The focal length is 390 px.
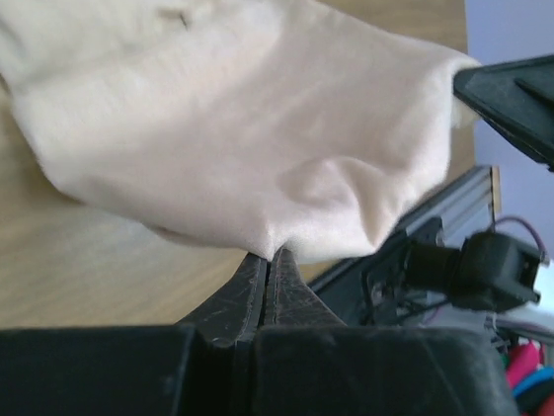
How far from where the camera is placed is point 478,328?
69.3 cm

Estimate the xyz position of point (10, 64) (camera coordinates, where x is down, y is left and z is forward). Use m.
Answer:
(-0.077, 0.143, 0.209)

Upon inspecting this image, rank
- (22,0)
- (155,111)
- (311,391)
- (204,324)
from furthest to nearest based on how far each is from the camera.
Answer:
1. (155,111)
2. (22,0)
3. (204,324)
4. (311,391)

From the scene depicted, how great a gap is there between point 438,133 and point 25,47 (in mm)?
226

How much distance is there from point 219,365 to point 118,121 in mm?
227

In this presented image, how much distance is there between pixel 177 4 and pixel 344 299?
320mm

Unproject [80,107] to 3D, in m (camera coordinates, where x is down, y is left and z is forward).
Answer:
(-0.059, 0.115, 0.228)

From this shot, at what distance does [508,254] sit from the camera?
16.01 inches

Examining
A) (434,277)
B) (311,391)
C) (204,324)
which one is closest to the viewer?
(311,391)

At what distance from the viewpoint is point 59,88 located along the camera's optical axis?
222mm

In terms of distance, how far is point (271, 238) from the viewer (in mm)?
135

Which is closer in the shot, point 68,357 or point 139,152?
point 68,357

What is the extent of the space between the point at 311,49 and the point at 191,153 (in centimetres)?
11.9

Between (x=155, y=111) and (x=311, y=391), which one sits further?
(x=155, y=111)

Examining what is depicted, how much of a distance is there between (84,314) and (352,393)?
25.5cm

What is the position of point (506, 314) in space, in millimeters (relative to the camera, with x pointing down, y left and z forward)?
(119, -255, 419)

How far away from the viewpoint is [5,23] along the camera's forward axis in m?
0.20

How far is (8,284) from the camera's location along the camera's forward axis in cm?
21.6

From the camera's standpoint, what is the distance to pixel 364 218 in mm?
168

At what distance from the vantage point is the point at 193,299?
29.8cm

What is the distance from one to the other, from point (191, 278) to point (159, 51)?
0.16 m

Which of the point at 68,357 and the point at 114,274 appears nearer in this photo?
the point at 68,357

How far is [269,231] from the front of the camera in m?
0.14
